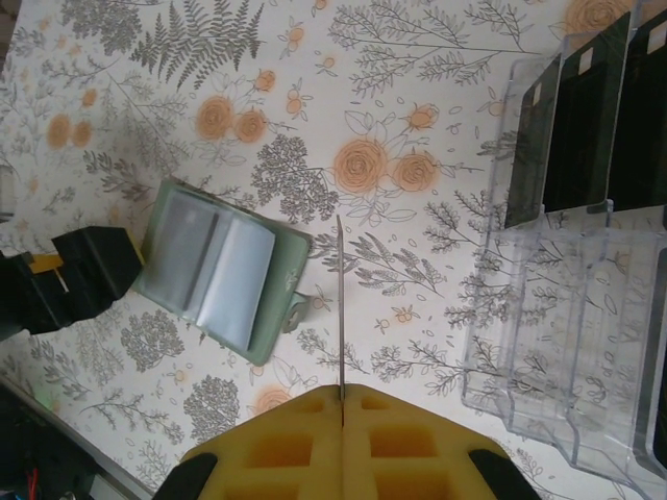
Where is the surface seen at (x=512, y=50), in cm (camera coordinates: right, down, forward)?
(11.3, -12.9, 26.0)

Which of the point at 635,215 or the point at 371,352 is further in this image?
the point at 371,352

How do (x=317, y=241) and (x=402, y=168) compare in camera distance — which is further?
(x=317, y=241)

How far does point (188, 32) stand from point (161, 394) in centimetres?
32.9

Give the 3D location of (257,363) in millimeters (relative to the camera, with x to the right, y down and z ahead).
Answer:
(-60, 86, 309)

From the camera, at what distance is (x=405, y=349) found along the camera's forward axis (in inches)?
10.60

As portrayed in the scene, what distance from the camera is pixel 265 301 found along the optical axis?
0.308 m

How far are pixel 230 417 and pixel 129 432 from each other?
113mm

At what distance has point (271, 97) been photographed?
0.332m

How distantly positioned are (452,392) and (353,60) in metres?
0.245

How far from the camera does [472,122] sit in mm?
266

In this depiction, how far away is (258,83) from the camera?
0.339m

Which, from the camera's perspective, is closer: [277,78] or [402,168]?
[402,168]

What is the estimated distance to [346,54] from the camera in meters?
0.308

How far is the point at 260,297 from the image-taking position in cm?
31.0

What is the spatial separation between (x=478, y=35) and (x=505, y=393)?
231 mm

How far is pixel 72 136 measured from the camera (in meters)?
0.431
